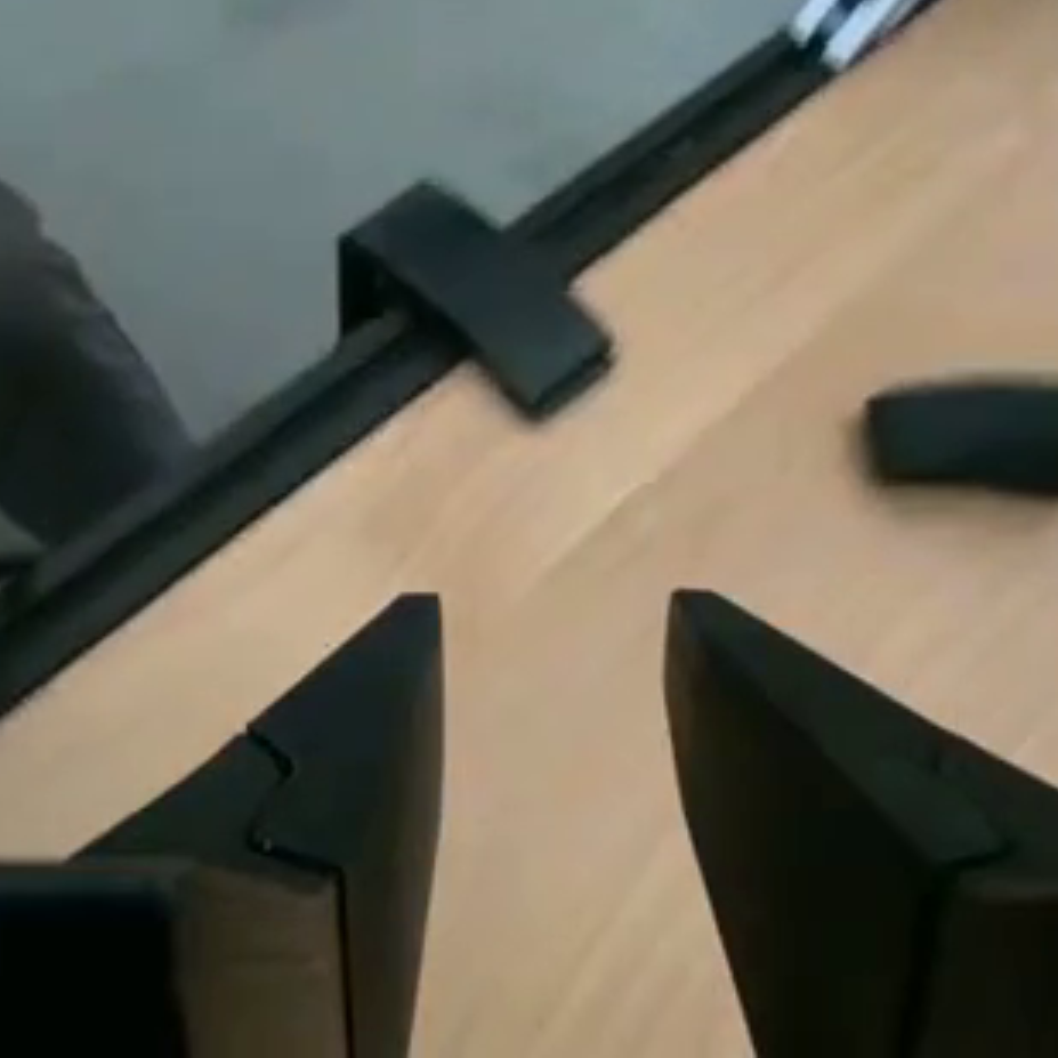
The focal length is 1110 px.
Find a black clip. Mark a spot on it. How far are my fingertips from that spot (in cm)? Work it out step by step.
Where the fingertips would meet: pixel (551, 633), depth ≈ 10.9 cm
Black clip: pixel (426, 255), depth ≈ 23.2 cm
Ahead = object depth - fingertip depth = 23.2 - 10.9 = 12.3 cm
Right of the fingertips ≈ -1.4 cm
Down from the fingertips ≈ -5.8 cm
Distance = √(ahead² + right² + down²) = √(12.3² + (-1.4)² + (-5.8)²) = 13.7 cm
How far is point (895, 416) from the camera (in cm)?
22.4
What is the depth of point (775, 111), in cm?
27.0
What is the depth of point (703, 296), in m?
0.244
